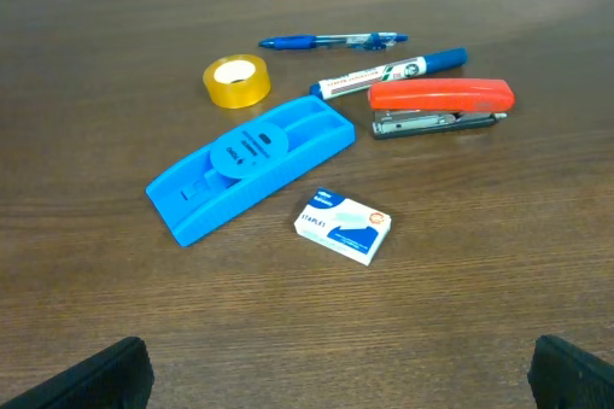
My hand camera: how far up or down to the red stapler @ [424, 106] from my aim?
A: up 2.2 centimetres B: down 2.2 centimetres
A

how far should the hand go to the side and up or down to be in front of the blue pen @ [367, 41]
A: left 2.0 centimetres, down 6.0 centimetres B: left 2.0 centimetres, up 6.0 centimetres C: right 2.0 centimetres, down 6.0 centimetres D: right 2.0 centimetres, up 6.0 centimetres
D

Could you estimate how far the long blue plastic case @ [215, 185] is from the fingertips of the gripper?
A: 19.1 centimetres B: 38.5 centimetres C: 9.5 centimetres
A

With respect to the gripper, is the marker @ [408, 68] located on the left or on the right?
A: right B: left
A

Where do I need to move, side to side and up and down, to be pointing at the yellow tape roll @ [237, 79]?
A: right 9.3 centimetres, up 3.2 centimetres B: left 9.3 centimetres, down 3.2 centimetres C: right 9.3 centimetres, down 3.2 centimetres D: left 9.3 centimetres, up 3.2 centimetres
D

